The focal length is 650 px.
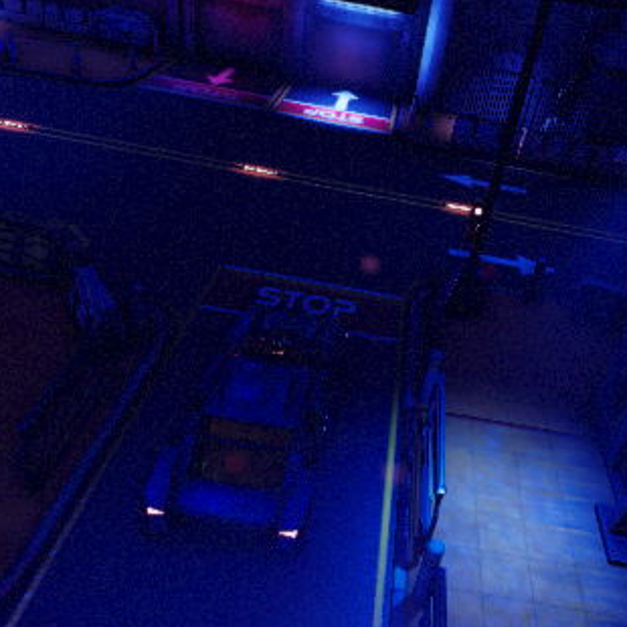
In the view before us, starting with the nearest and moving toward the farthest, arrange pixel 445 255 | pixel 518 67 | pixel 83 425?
pixel 83 425 < pixel 445 255 < pixel 518 67

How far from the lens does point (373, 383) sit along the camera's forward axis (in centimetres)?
1209

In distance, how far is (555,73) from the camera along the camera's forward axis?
2594cm

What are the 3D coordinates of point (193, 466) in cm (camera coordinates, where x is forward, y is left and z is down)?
(815, 145, 192)

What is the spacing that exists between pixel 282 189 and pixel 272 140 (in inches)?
158

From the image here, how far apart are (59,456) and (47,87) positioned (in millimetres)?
18280

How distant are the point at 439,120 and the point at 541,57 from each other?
15.2 feet

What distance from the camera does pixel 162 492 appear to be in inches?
307

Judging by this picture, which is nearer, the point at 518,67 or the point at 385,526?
the point at 385,526

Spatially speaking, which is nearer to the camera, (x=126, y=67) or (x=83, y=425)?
(x=83, y=425)

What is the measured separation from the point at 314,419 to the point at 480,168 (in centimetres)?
1660

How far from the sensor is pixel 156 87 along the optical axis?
84.3 feet

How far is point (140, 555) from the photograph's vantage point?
339 inches

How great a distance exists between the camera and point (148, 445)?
10254 millimetres

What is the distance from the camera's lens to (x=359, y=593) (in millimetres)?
8329

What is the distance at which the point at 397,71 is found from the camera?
95.5ft

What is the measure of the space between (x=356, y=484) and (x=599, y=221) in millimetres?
14440

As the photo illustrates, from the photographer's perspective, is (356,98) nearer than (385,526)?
No

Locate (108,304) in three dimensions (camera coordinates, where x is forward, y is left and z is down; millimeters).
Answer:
(11472, 3415, -116)

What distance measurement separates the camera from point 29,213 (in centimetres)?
1620

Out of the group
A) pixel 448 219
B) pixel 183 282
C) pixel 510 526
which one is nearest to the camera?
pixel 510 526

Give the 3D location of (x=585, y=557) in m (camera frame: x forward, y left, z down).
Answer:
(8.85, -3.98, 3.56)

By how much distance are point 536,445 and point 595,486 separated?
1164 millimetres
